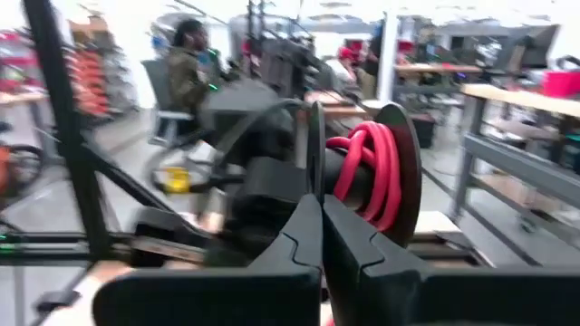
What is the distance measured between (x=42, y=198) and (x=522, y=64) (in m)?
4.874

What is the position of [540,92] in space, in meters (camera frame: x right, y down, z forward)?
(1.123, -0.304, 1.291)

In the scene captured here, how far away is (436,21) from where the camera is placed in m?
3.923

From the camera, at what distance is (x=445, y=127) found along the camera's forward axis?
4889 mm

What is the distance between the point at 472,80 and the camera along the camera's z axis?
4.038 m

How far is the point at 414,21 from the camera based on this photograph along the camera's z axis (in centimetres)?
404.1

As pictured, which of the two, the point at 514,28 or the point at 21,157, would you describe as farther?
the point at 514,28

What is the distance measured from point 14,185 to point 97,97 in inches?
99.15

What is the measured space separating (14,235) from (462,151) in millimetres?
2116

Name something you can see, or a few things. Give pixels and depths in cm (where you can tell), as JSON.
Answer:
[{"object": "person", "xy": [186, 72], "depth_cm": 225.0}, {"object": "spool", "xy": [315, 148]}]

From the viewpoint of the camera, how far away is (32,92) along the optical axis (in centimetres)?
289.4

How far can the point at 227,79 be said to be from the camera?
2.466m

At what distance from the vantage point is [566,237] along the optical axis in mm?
1226

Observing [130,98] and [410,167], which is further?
[130,98]

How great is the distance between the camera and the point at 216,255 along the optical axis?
0.213 meters

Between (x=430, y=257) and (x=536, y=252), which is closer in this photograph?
(x=430, y=257)

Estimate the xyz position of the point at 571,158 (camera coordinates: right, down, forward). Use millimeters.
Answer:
(1458, -11, 1496)

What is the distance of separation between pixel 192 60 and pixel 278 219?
2.328m
